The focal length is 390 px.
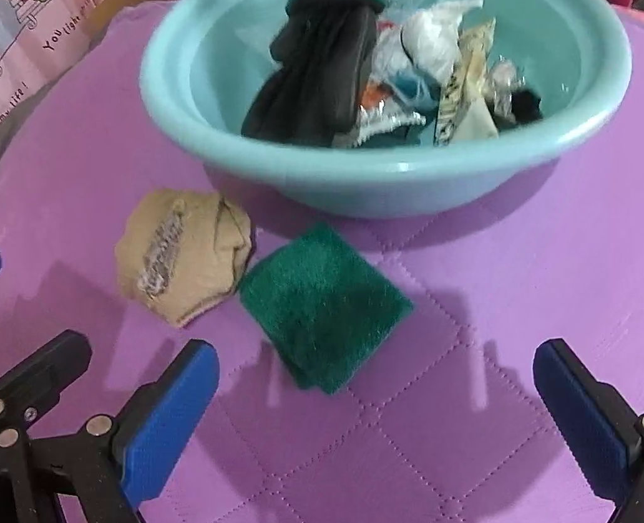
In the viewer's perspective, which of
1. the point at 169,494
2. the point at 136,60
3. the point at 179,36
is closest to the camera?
the point at 169,494

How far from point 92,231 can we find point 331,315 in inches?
7.61

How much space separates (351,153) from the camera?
0.114 metres

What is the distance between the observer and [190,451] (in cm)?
17.8

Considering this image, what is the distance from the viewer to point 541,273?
0.179 meters

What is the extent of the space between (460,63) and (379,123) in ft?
0.214

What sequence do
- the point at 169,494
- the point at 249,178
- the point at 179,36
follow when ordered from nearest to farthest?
the point at 249,178, the point at 169,494, the point at 179,36

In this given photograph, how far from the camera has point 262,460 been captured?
17.1cm

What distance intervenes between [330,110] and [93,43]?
1.389 feet

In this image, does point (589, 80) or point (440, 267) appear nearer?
point (589, 80)

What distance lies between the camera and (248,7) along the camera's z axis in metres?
0.234

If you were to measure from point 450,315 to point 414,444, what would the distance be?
0.066 meters

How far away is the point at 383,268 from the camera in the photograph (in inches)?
7.89

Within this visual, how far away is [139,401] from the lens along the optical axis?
0.275 feet

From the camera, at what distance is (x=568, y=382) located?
8.1 cm

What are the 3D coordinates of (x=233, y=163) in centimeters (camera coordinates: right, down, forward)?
(-3.1, -3.2, 12.4)

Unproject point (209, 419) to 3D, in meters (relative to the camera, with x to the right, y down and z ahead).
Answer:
(-0.060, 0.082, 0.184)

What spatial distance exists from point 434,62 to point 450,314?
141 mm

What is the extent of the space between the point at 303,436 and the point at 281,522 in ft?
0.156

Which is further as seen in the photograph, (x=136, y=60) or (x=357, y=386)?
(x=136, y=60)

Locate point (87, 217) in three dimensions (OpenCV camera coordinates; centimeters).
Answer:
(-18.3, -3.0, 25.6)

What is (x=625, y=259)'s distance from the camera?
0.167m

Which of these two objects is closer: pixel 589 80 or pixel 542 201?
pixel 589 80
